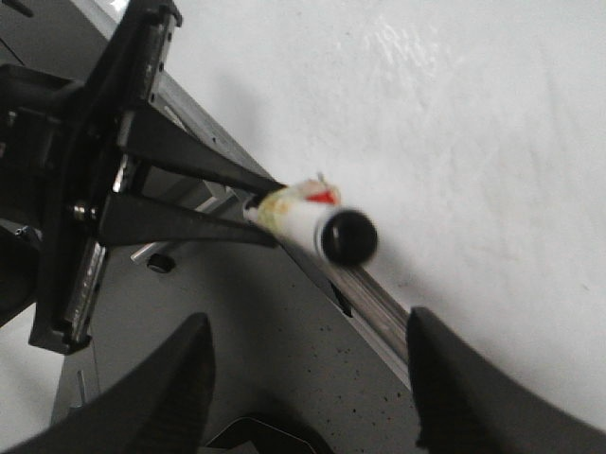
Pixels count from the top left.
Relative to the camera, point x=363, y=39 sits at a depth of 23.9 centimetres.
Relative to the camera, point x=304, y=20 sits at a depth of 26.5 centimetres.
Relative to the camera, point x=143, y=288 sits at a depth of 134.5 centimetres.
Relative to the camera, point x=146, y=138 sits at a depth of 18.5 centimetres.
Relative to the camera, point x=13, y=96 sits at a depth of 18.0 centimetres.
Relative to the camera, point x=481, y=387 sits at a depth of 7.5 centimetres.
